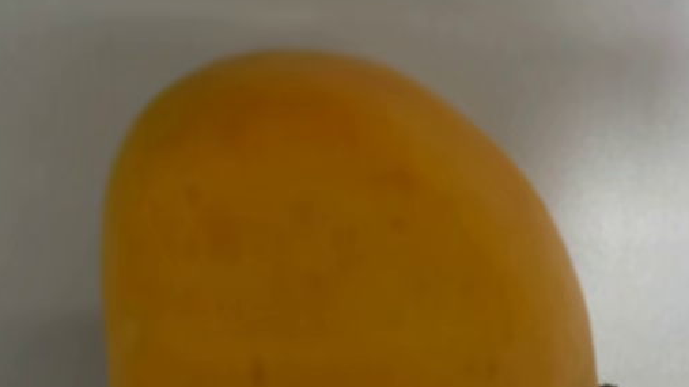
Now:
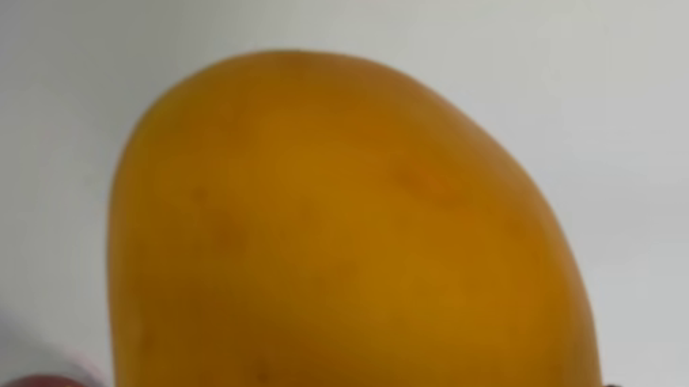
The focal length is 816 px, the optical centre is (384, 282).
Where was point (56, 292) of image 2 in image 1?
out of view
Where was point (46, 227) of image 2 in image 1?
out of view
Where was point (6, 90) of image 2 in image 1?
out of view
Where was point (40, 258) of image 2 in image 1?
out of view
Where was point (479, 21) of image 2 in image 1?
out of view
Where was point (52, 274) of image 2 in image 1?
out of view
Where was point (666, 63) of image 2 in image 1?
out of view
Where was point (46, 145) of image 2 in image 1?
out of view
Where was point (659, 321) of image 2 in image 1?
out of view
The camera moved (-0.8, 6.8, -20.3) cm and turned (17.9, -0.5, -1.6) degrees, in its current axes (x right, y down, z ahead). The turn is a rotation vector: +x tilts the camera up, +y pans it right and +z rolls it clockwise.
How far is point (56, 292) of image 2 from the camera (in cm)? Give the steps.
Same point in image 1: out of view, so can't triangulate
Depth by eye ~ 29.6 cm
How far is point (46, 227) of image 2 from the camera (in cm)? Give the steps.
Same point in image 1: out of view, so can't triangulate
Depth by eye ~ 29.3 cm
